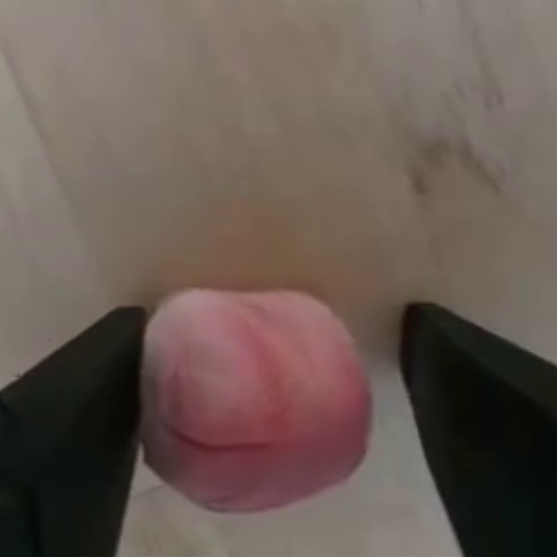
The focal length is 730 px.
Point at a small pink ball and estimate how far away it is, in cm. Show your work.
Position in the image: (252, 382)
Edge pixels: (142, 400), (369, 400)
Apparent span = 369 - 142 = 227 px
Actual span ≈ 2.6 cm
Distance = focal length · actual span / apparent span = 730 · 2.6 / 227 = 8.4 cm
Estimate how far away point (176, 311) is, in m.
0.086
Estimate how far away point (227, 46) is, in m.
0.089
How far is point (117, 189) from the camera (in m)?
0.094
